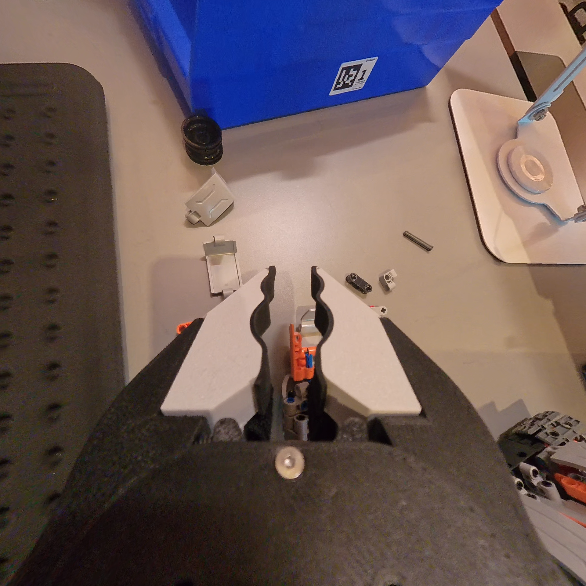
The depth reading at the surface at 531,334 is 24.7 centimetres.
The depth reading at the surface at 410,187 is 25.6 centimetres.
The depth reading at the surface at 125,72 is 21.4 centimetres.
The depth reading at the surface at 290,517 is 4.2 centimetres.
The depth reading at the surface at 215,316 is 9.4 centimetres.
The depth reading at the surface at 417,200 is 25.5 centimetres.
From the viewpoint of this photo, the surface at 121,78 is 21.2 centimetres away.
